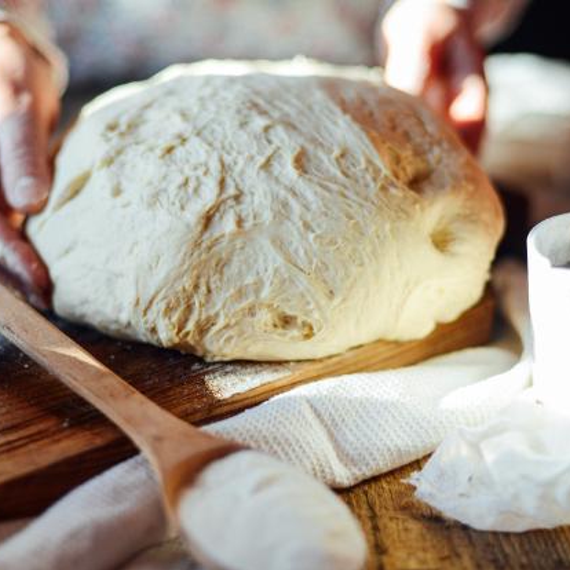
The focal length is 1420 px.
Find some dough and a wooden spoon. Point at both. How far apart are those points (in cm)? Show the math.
Dough: at (263, 214), depth ~ 69.6 cm
Wooden spoon: at (80, 377), depth ~ 64.0 cm
Difference in the image plane ~ 11.4 cm
Depth difference = 69.6 - 64.0 = 5.6 cm
Straight-line distance = sqrt(difference in the image plane**2 + depth difference**2) = sqrt(11.4**2 + 5.6**2) = 12.7 cm
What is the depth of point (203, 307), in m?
0.691
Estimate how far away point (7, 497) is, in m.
0.613
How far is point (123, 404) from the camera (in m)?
0.624
